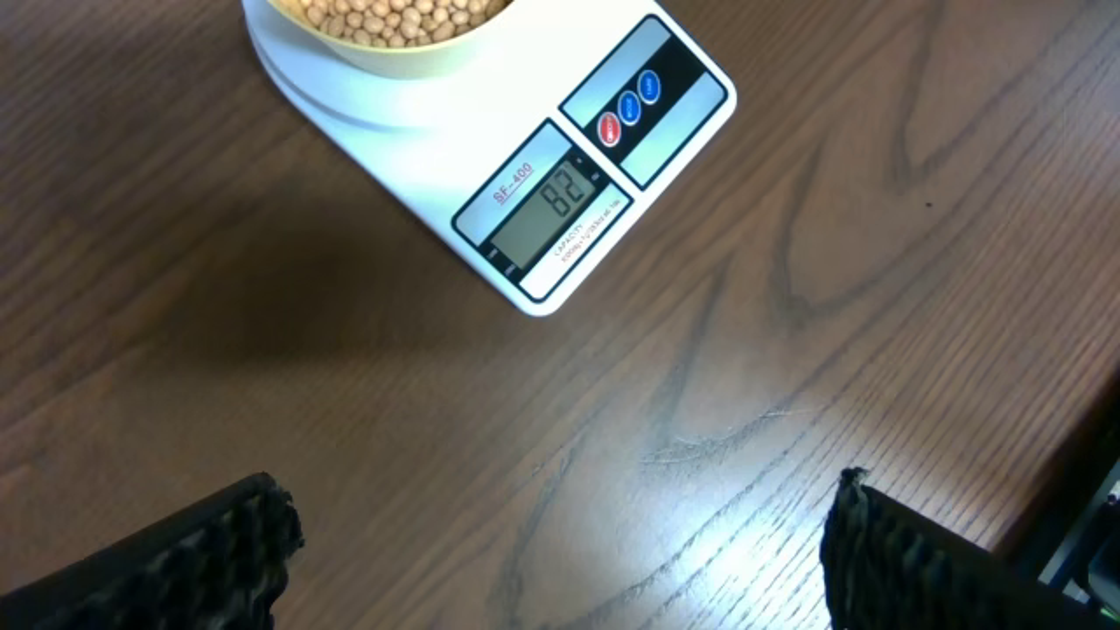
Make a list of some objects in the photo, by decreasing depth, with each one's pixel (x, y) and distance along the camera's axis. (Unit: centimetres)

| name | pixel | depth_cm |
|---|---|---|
| white digital kitchen scale | [534, 158] | 26.0 |
| yellow bowl | [431, 60] | 21.5 |

